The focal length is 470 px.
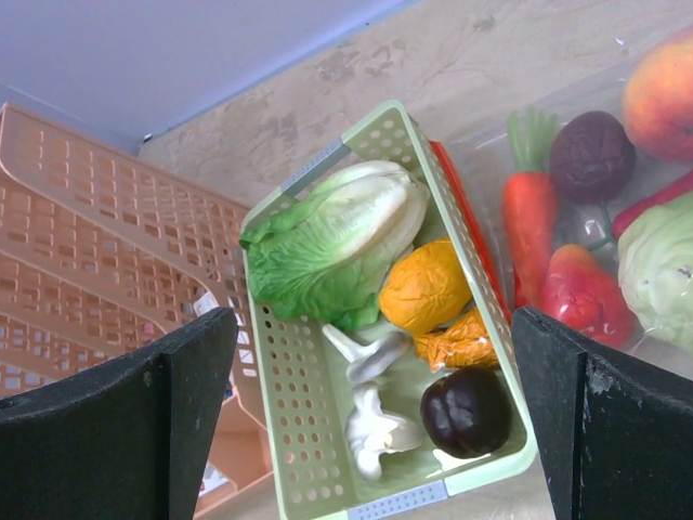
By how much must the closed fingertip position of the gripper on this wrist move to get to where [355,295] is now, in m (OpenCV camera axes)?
(0.000, 0.014, 0.270)

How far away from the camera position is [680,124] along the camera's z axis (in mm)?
260

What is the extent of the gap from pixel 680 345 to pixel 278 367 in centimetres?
30.1

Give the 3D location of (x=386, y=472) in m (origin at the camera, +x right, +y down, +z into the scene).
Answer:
(0.034, 0.179, 0.388)

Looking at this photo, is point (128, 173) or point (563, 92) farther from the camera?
point (128, 173)

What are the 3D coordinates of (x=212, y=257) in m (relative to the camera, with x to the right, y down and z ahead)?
(-0.130, -0.002, 0.467)

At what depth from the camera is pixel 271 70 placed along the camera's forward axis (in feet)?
2.224

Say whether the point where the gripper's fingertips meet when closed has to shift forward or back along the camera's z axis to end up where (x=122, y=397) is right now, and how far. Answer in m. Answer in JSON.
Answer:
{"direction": "back", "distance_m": 0.062}

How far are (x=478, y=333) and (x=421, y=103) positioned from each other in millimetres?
250

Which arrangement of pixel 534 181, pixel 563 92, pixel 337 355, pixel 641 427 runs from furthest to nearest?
pixel 337 355, pixel 563 92, pixel 534 181, pixel 641 427

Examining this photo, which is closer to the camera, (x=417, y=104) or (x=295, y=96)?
(x=417, y=104)

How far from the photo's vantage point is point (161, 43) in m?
0.669

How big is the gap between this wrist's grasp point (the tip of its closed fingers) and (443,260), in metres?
0.213

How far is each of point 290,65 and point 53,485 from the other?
65.2 cm

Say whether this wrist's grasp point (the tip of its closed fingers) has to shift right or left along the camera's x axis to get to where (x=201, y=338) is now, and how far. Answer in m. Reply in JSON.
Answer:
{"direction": "left", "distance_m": 0.046}

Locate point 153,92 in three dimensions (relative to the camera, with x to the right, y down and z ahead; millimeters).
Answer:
(-312, -271, 778)

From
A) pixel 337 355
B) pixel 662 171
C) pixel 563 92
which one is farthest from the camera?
pixel 337 355

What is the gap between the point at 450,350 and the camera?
35.9 centimetres

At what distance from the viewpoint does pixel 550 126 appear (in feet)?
1.149

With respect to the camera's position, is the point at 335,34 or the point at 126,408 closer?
the point at 126,408

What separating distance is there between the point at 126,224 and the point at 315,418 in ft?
0.771

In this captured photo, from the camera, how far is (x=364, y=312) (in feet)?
1.426

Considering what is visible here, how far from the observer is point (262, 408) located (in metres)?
0.412

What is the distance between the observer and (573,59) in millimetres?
378

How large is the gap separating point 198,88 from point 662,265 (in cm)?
71.6

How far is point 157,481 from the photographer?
0.325ft

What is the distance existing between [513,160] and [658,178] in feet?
0.363
